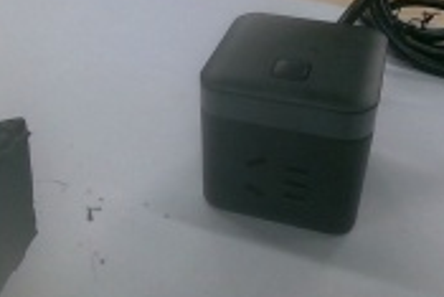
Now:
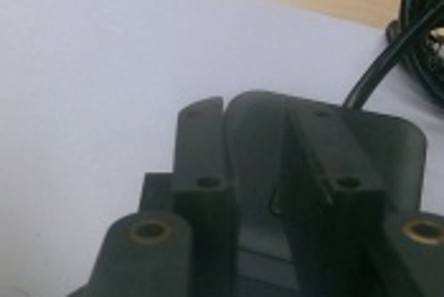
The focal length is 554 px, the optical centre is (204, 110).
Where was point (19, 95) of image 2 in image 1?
[43, 53]
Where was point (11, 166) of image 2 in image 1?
[42, 101]
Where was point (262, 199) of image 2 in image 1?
[263, 69]
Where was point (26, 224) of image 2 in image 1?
[59, 139]
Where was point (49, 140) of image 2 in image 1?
[73, 84]
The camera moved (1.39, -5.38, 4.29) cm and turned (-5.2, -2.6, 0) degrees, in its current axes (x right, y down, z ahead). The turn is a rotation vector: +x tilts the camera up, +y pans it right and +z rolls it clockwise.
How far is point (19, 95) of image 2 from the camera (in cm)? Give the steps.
In image 1: (43, 53)
Lens distortion: small
Without the rotation = (43, 53) rotated by (5.2, 2.6, 0) degrees = (68, 3)
Disparity in y = 3 - 95 = -92 px
Pixels from centre = 3 - 110 = -107 px
Depth = (focal length × move down - pixels from centre × move ahead) / disparity = (554 × (-5.38) - (-107) × 4.29) / (-92) = (-2980.52 - (-459.03)) / (-92) = -2521.49 / (-92) = 27.4 cm
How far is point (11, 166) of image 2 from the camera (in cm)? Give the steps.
In image 1: (42, 101)
Lens distortion: small
Without the rotation = (42, 101) rotated by (5.2, 2.6, 0) degrees = (68, 51)
Disparity in y = 51 - 166 = -115 px
Pixels from centre = 51 - 110 = -59 px
Depth = (focal length × move down - pixels from centre × move ahead) / disparity = (554 × (-5.38) - (-59) × 4.29) / (-115) = (-2980.52 - (-253.11)) / (-115) = -2727.41 / (-115) = 23.7 cm
